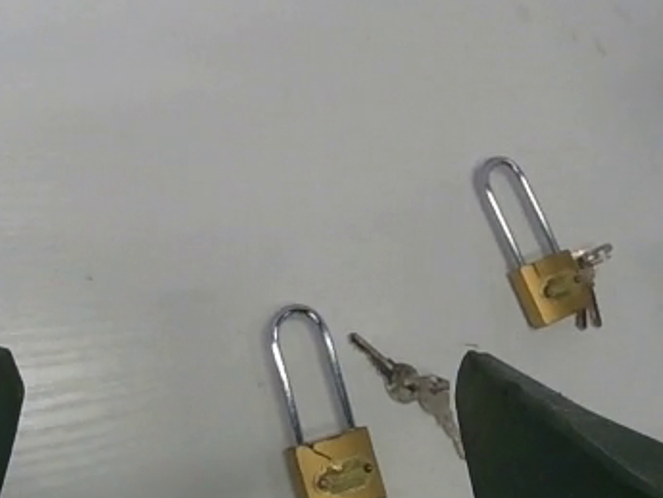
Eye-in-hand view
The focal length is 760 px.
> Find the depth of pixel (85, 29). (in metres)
Approximately 0.273 metres.
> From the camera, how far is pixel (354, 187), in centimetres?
Approximately 30.4 centimetres.
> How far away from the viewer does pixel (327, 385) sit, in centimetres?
Approximately 27.4 centimetres.
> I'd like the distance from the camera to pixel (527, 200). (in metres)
Approximately 0.341 metres.
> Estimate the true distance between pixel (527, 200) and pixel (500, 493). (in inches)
Approximately 9.2 inches.
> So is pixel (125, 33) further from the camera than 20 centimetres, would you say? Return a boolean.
True
